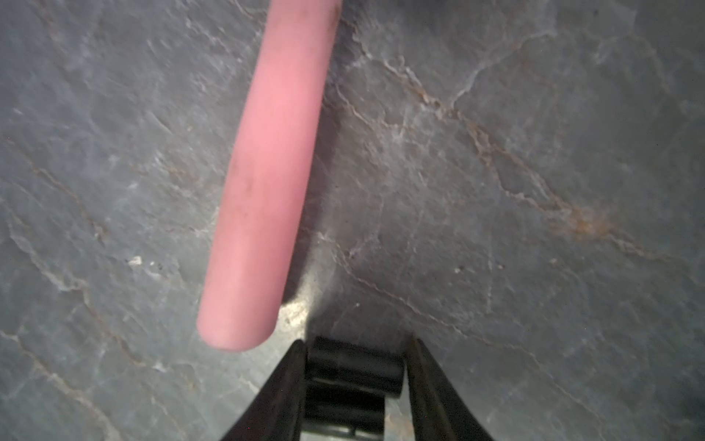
Question: Tell me the horizontal and vertical moves to align the end effector with the pink handle. I need it in m. Return JSON. Positive means right and up.
Answer: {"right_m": -0.023, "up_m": 0.071}

